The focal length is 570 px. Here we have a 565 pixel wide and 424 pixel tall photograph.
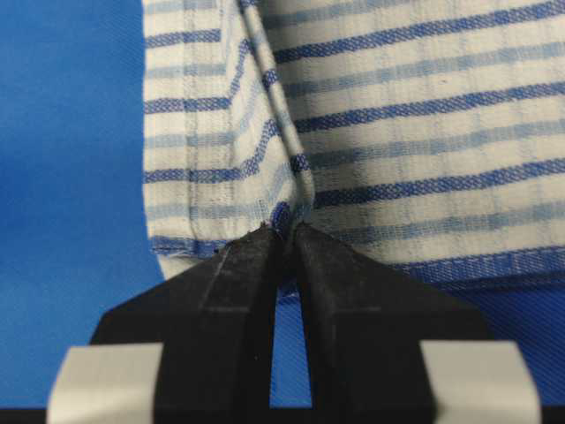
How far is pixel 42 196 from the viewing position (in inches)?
8.78

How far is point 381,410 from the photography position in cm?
7.7

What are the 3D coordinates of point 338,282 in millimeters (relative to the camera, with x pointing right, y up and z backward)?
(11, -11, -106)

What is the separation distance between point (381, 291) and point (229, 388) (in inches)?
1.37

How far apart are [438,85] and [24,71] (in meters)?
0.163

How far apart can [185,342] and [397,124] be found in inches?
5.19

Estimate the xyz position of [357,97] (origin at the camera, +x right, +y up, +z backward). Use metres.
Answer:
(0.027, 0.042, -0.195)

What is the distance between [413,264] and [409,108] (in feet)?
0.171

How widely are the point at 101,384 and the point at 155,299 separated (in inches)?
0.82

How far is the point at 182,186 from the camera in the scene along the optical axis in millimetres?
193

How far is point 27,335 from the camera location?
217 mm

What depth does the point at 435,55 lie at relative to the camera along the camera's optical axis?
0.632 feet

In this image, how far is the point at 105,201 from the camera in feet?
0.705

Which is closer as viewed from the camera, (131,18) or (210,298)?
(210,298)

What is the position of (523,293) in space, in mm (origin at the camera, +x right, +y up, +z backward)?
(76, -23, -179)

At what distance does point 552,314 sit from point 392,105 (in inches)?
3.28

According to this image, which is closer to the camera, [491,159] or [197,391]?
[197,391]

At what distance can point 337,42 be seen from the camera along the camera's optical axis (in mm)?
199

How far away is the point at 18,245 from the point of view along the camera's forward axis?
223 mm

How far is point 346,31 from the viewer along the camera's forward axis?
199mm

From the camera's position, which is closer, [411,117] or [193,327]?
[193,327]
